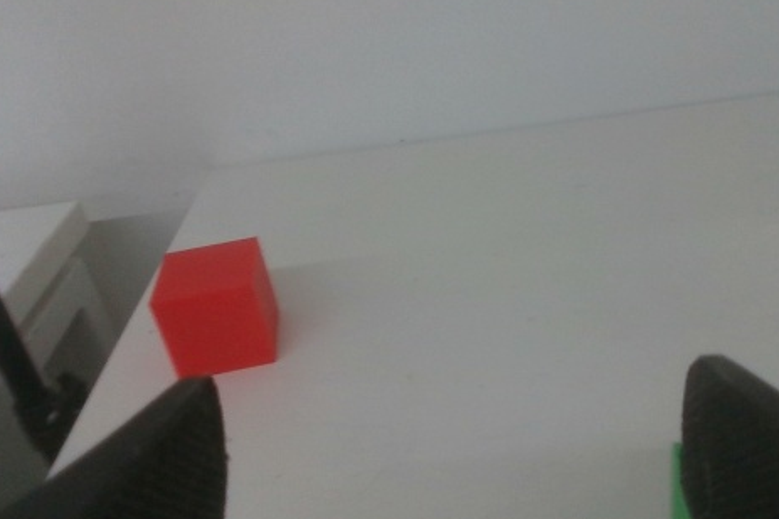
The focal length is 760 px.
- Is the red cube positioned less than 20 cm from the arm's fingertips?
- no
